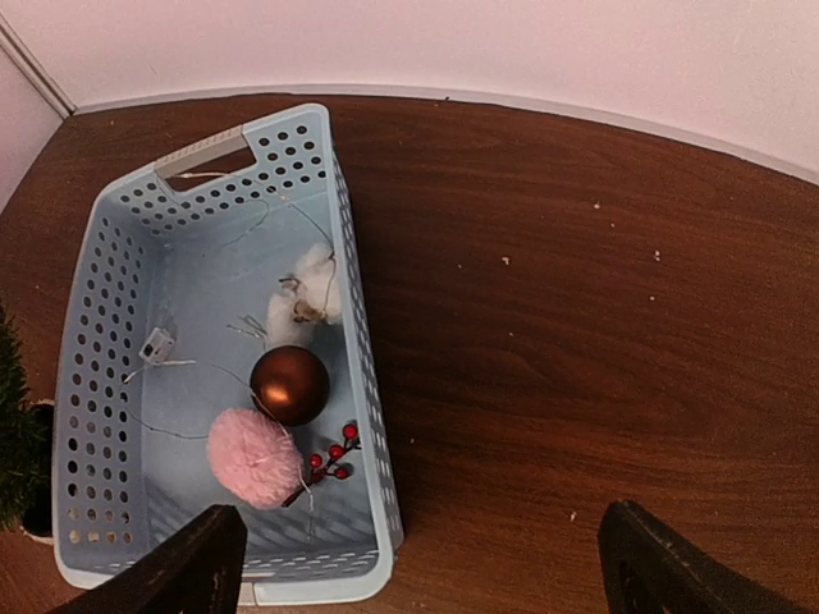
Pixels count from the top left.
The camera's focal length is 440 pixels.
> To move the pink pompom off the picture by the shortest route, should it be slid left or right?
left
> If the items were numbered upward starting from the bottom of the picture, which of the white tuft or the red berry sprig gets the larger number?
the white tuft
